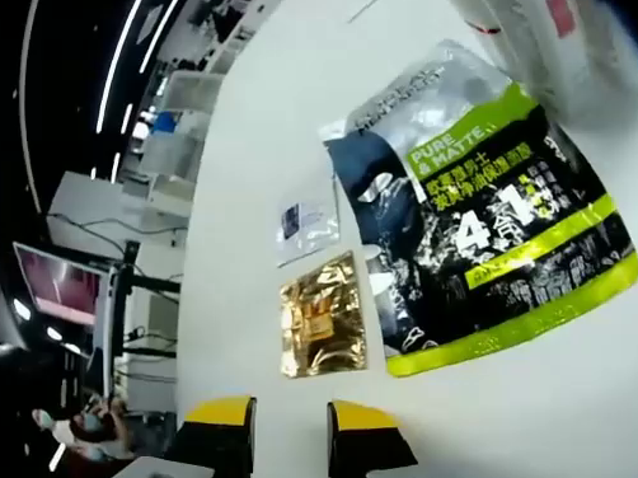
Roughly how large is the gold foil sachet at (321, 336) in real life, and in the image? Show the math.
Actual span ≈ 6.2 cm
Edges: (312, 270), (326, 373)
Apparent span = √((326 − 312)² + (373 − 270)²) = 104 px
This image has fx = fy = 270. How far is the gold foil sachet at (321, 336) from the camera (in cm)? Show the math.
Distance from the camera = focal length × actual span ÷ apparent span = 270 × 6.2 ÷ 104 = 16.1 cm
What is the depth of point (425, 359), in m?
0.10
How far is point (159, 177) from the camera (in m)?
2.63
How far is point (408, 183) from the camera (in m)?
0.11
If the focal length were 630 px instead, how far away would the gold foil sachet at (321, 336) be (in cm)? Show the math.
Distance from the camera = focal length × actual span ÷ apparent span = 630 × 6.2 ÷ 104 = 37.6 cm
